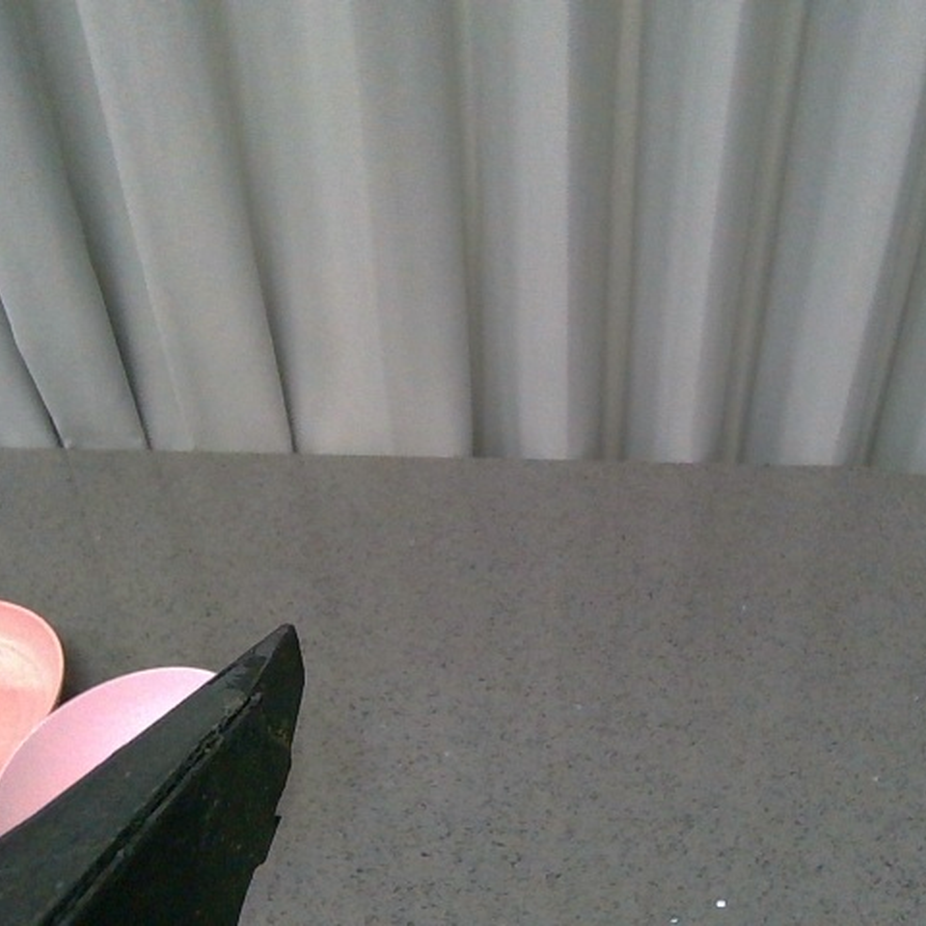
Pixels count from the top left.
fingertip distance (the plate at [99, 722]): 42 cm
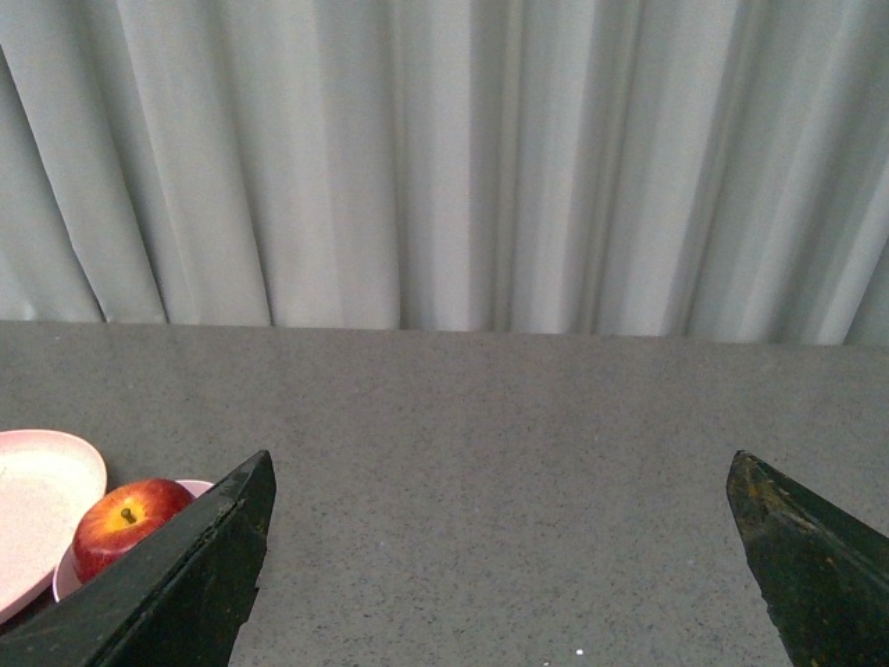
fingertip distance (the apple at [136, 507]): 34 cm
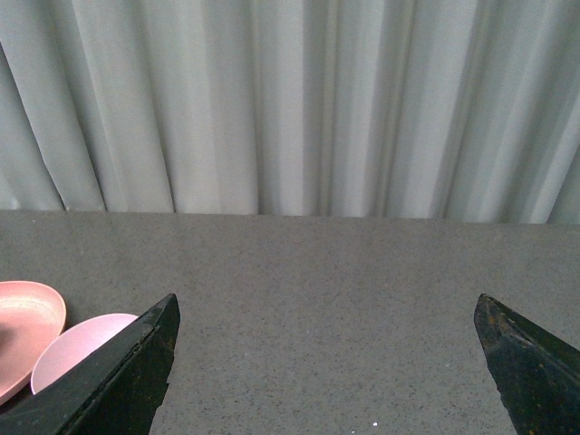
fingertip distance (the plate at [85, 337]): 42 cm
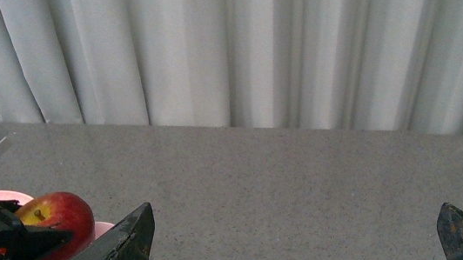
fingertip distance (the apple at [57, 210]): 33 cm
